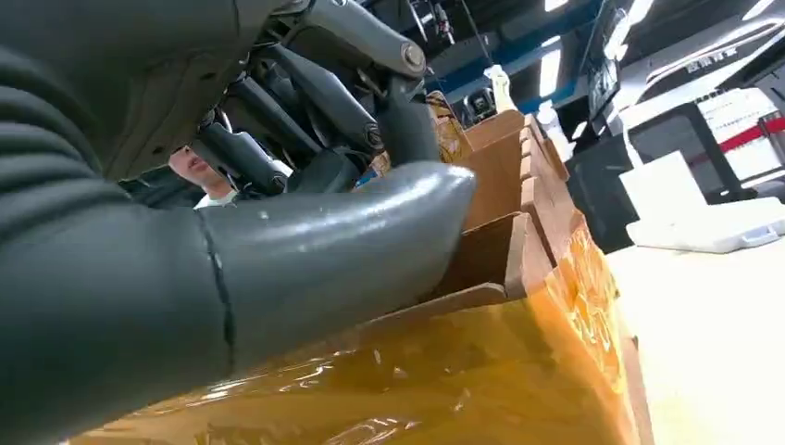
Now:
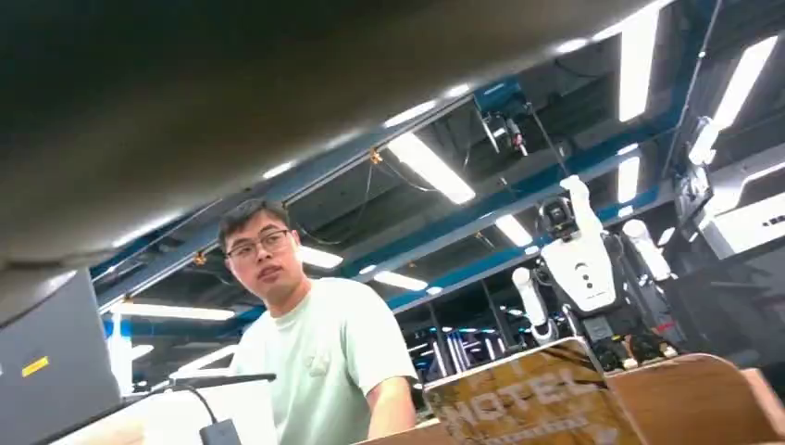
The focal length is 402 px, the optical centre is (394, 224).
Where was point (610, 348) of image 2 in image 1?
hidden
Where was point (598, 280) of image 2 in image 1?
hidden
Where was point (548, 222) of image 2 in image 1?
[471, 111]
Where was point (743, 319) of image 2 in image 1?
[618, 186]
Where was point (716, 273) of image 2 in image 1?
[603, 150]
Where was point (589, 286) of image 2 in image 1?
hidden
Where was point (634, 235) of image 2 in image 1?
[546, 123]
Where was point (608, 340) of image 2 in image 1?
hidden
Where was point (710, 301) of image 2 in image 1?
[596, 173]
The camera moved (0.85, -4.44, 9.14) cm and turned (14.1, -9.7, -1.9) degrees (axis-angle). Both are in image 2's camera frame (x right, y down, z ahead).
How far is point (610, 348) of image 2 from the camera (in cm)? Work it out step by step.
In image 1: hidden, so can't triangulate
Depth ≈ 162.9 cm
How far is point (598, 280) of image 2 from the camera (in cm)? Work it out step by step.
In image 1: hidden, so can't triangulate
Depth ≈ 174.0 cm
